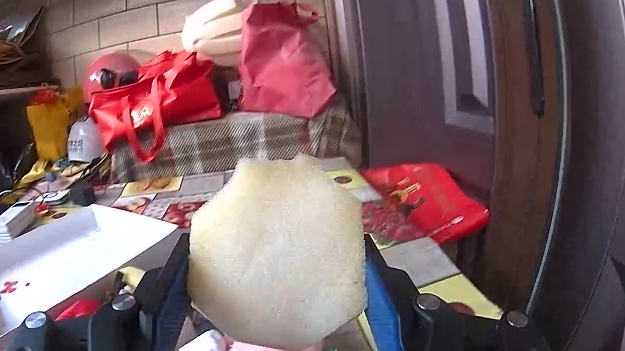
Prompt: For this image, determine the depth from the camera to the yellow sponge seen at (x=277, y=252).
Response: 10.6 centimeters.

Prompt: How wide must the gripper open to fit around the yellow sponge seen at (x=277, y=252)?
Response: 6.1 centimeters.

